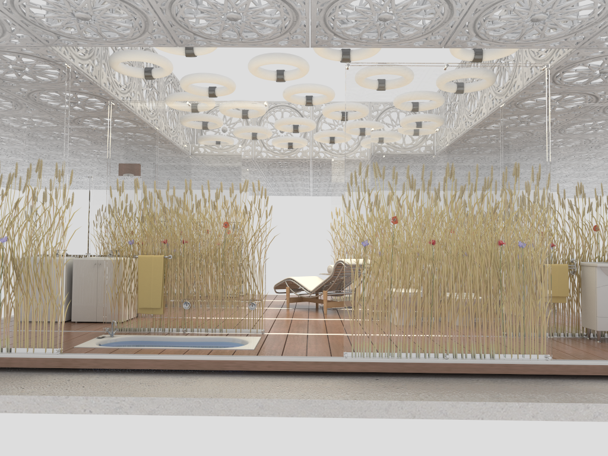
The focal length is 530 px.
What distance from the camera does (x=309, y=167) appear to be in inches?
469

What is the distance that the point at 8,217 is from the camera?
4.67 metres

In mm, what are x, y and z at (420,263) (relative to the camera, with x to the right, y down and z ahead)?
(1015, 314, 4602)

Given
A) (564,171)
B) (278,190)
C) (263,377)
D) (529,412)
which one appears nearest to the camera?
(529,412)

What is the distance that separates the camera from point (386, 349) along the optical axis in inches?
180

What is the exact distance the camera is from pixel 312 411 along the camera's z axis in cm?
389

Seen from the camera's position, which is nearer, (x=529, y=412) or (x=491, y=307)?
(x=529, y=412)

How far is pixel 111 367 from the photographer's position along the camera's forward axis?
4.62 meters

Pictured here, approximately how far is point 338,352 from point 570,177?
3324 mm

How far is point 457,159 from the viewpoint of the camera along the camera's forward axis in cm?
463

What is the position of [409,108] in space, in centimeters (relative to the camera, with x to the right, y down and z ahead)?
(94, -105, 465)

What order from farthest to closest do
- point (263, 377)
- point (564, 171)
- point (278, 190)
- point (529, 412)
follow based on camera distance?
point (278, 190), point (564, 171), point (263, 377), point (529, 412)

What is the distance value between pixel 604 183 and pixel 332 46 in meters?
3.45

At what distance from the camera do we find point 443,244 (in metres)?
4.60

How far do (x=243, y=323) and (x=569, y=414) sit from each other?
3.30m

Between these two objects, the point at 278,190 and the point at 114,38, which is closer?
the point at 114,38

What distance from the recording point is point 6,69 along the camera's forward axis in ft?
15.5

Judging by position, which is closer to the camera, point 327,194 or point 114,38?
point 114,38

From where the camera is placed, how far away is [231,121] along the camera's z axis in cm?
594

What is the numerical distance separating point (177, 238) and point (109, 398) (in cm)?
228

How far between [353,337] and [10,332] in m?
3.01

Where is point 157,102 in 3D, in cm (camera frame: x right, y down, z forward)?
(-166, -142, 596)

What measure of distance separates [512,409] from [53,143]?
14.4ft
